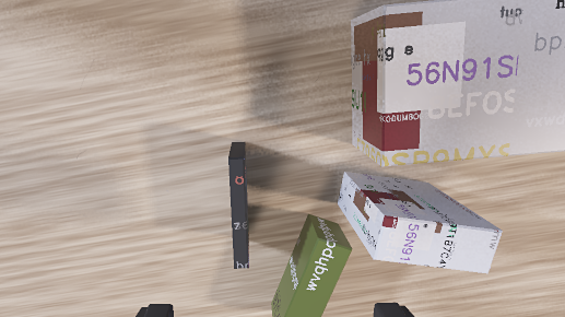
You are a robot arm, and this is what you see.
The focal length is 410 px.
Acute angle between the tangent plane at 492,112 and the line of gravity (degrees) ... 90°
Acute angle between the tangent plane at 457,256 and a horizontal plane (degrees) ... 0°
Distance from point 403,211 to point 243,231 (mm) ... 70 mm
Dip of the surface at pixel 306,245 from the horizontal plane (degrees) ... 90°
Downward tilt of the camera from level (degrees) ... 77°
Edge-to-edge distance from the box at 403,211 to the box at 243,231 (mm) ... 50 mm
